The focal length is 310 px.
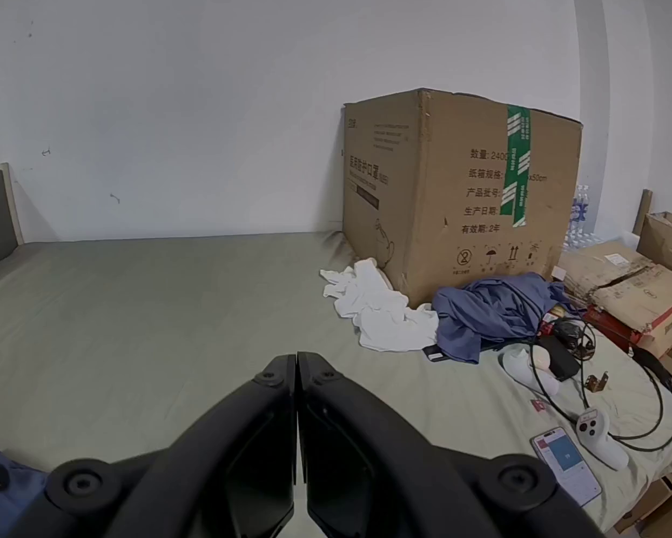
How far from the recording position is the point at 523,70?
1.086 m

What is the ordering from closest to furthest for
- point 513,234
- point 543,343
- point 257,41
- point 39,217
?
point 543,343
point 513,234
point 257,41
point 39,217

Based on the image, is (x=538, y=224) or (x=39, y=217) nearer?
(x=538, y=224)

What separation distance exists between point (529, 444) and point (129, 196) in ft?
4.585

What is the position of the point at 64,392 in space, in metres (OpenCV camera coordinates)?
(-0.475, 0.249, 0.382)

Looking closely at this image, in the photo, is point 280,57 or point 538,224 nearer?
point 538,224

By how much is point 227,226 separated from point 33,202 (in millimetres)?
952

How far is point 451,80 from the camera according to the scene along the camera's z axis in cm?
106.4

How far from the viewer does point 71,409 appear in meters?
0.359

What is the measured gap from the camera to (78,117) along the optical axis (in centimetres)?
80.7

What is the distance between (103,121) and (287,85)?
0.737m

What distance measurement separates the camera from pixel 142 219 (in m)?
1.060

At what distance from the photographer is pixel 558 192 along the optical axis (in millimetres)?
676

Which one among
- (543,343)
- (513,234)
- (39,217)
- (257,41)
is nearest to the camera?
(543,343)

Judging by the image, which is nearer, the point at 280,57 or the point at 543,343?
the point at 543,343

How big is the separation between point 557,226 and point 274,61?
1070 mm

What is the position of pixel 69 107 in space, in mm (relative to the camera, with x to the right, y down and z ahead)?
(-1051, -603, 778)

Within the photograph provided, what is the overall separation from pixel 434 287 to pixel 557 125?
1.721ft

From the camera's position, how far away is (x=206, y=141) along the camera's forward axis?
99.0 centimetres

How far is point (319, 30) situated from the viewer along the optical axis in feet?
2.908

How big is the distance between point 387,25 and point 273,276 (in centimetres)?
102.2

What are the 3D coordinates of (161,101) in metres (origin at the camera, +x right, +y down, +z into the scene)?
(-0.635, -0.598, 0.881)

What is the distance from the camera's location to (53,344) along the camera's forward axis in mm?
472
